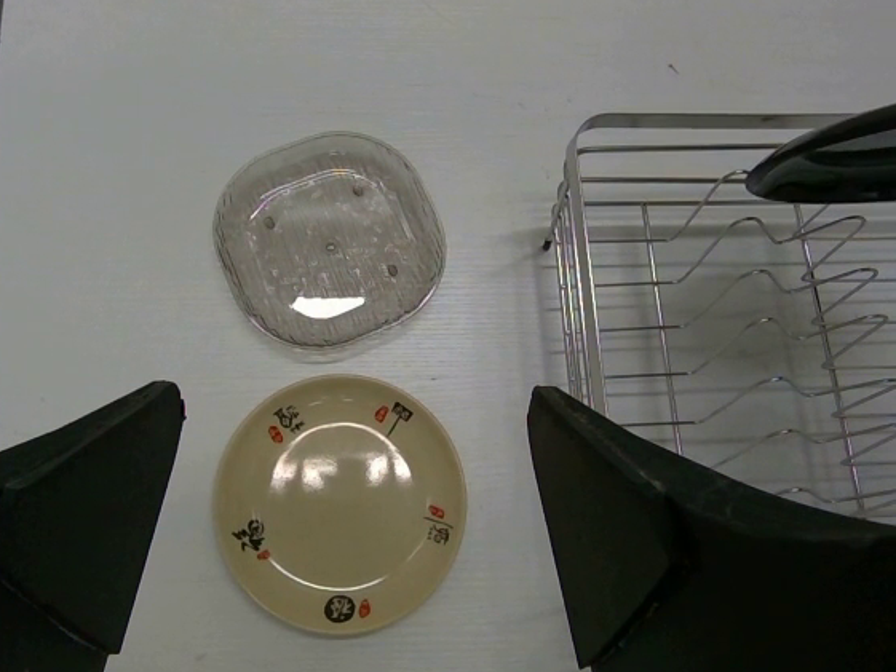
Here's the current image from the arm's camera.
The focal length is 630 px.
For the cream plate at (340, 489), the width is 15 centimeters.
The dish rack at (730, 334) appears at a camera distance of 43 centimeters.
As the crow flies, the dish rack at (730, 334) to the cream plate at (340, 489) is 29 centimeters.
